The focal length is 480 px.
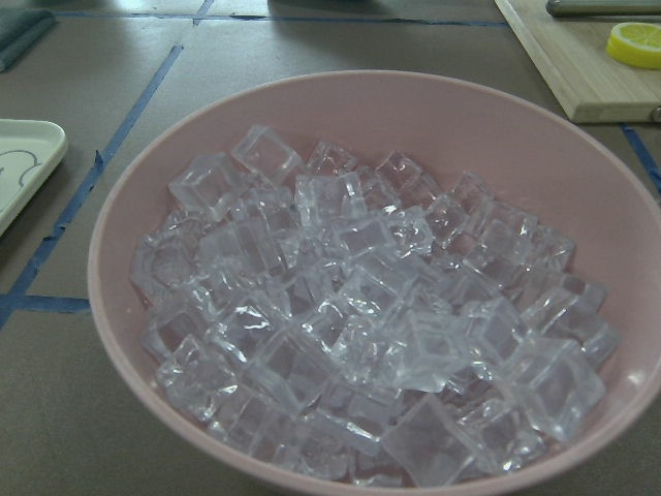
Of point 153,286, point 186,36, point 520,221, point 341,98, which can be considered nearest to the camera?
point 153,286

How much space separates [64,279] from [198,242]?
0.414 feet

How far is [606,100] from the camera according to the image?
0.374 m

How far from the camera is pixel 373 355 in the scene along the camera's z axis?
0.171 metres

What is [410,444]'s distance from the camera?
0.153 m

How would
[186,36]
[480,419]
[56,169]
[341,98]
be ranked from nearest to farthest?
[480,419] → [341,98] → [56,169] → [186,36]

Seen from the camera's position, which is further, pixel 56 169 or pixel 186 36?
pixel 186 36

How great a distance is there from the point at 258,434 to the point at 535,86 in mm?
393

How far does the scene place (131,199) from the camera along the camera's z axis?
0.606 ft

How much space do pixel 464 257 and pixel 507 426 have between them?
8.4cm

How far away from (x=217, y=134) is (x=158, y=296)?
0.288 ft

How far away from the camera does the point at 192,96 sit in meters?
0.418

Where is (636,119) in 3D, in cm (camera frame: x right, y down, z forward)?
(24.2, -10.4, 37.9)

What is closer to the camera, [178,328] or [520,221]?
[178,328]

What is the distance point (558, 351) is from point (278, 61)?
392mm

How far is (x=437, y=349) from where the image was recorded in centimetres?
16.8

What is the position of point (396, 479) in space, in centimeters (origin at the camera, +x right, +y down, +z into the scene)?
(2.1, 7.4, 15.6)

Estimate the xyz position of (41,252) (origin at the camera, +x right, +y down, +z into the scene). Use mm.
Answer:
(-176, 1, 292)

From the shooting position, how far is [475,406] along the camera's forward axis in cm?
16.1

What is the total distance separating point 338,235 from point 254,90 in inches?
3.30

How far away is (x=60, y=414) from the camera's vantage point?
221 mm

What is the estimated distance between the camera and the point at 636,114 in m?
0.377

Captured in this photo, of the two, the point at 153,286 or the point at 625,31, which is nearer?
the point at 153,286
